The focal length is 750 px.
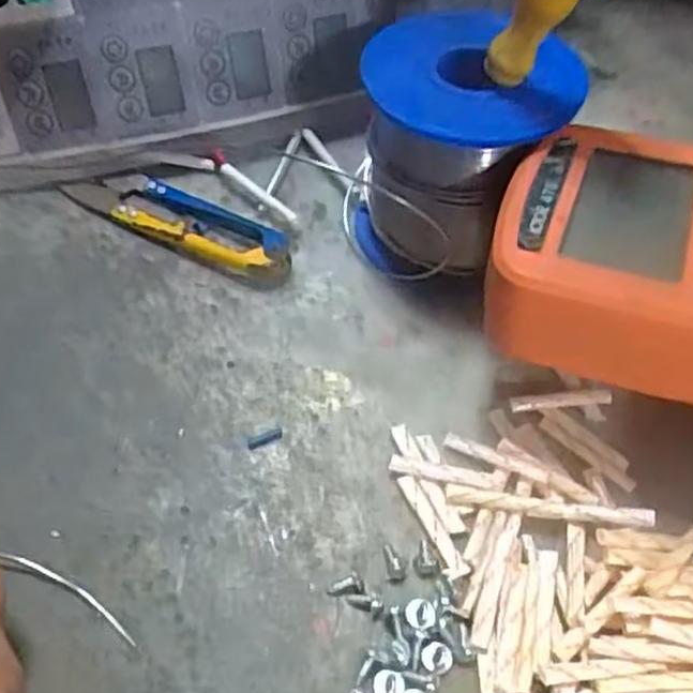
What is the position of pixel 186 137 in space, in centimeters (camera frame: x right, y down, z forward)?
(-5.9, -7.7, 27.7)

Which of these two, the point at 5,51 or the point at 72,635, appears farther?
the point at 5,51

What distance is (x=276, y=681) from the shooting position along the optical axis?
0.576ft

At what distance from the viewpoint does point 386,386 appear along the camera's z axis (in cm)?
22.9

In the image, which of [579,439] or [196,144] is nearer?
[579,439]

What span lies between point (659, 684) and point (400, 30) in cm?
19.5

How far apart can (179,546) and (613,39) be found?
301 millimetres

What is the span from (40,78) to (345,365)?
14.5 cm

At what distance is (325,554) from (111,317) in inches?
4.19

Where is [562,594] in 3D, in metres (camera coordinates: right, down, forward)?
(0.053, 0.061, 0.184)

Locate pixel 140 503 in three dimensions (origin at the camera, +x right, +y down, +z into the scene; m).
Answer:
(-0.056, 0.043, 0.203)

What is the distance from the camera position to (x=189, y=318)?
0.24m

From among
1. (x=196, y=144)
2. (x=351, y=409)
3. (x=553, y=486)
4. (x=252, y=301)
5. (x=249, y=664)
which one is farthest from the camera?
(x=196, y=144)

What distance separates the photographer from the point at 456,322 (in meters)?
0.24

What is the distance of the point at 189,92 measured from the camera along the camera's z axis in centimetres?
26.9

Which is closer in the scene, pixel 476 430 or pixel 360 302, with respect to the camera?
pixel 476 430

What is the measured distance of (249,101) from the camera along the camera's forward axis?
278mm

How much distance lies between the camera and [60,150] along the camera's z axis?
27.1 centimetres

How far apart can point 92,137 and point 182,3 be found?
0.06 meters

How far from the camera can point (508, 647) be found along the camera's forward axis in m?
0.18

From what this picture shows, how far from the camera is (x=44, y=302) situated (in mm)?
244

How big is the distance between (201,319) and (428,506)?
0.312 ft

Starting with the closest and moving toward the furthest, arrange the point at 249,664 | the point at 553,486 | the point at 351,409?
1. the point at 249,664
2. the point at 553,486
3. the point at 351,409
